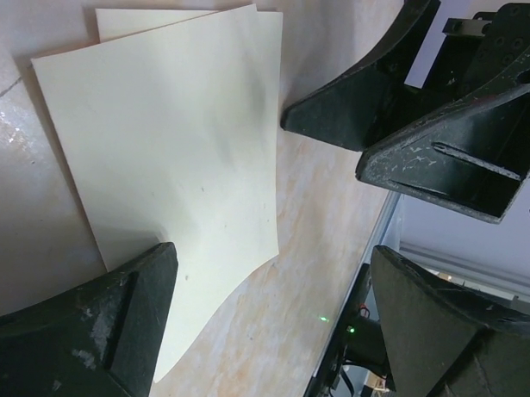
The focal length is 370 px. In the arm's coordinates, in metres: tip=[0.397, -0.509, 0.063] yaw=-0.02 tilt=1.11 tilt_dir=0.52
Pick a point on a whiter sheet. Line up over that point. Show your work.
Whiter sheet: pixel (161, 95)
Going straight down, the gripper lands at: (194, 232)
Error right in the picture ≈ -0.015 m
Error up in the picture ≈ 0.061 m
Picture right, in the arm's axes = (cos(yaw), sin(yaw)) = (cos(-0.02), sin(-0.02)) = (1.000, -0.020)
Picture up, in the arm's axes = (-sin(yaw), cos(yaw)) = (0.020, 1.000)
Move = error right × picture right + error up × picture up = -0.015 × (1.000, -0.020) + 0.061 × (0.020, 1.000) = (-0.014, 0.061) m
Target = tip + move = (0.397, -0.509) + (-0.014, 0.061) = (0.383, -0.448) m
Length of the move = √((-0.014)² + 0.061²) = 0.063 m
Already lined up (within 0.02 m)? 0.063 ≥ 0.02, so no
